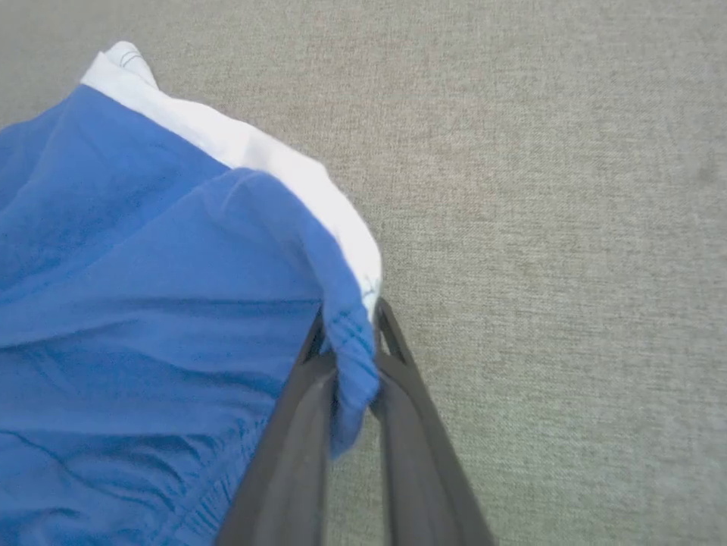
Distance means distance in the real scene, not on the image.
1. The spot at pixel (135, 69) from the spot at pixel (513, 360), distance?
~9.6 inches.
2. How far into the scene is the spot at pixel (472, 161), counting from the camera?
~6.1 inches.
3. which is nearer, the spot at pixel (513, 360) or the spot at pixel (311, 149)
The spot at pixel (513, 360).
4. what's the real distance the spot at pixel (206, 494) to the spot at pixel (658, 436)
~5.8 inches.
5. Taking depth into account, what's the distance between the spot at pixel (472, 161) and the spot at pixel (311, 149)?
~2.8 inches.
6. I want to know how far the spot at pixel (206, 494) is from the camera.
~4.9 inches.
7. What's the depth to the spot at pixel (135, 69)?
~8.0 inches.
